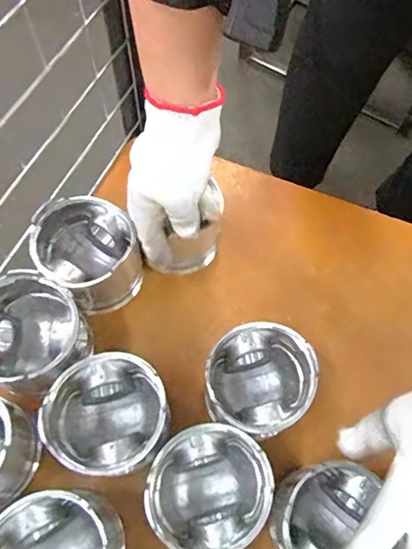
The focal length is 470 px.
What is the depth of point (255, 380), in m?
0.37
